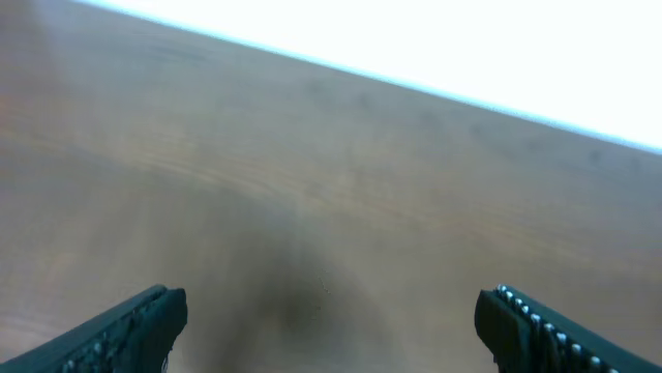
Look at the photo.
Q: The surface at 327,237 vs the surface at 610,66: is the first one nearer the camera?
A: Yes.
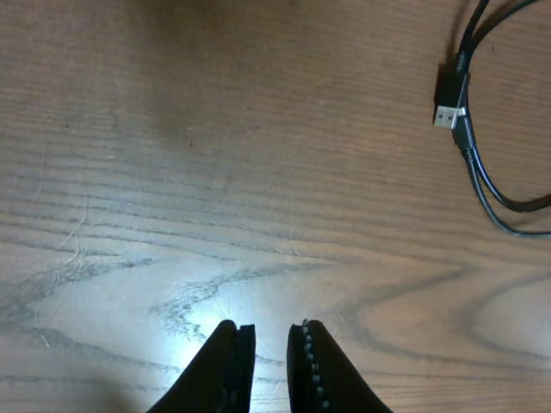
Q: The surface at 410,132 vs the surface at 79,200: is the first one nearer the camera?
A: No.
